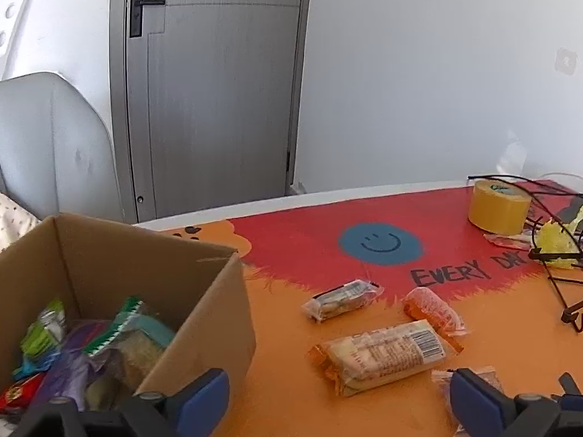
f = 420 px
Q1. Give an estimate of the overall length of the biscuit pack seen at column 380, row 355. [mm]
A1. 89 millimeters

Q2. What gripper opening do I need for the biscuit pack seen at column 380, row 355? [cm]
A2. 3.9 centimeters

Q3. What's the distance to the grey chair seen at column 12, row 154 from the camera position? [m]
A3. 0.602 meters

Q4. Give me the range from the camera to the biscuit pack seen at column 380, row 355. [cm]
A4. 28.2 centimeters

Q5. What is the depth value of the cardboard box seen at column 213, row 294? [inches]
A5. 7.6 inches

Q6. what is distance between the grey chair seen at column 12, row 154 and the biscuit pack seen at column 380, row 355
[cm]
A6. 80.0 centimeters

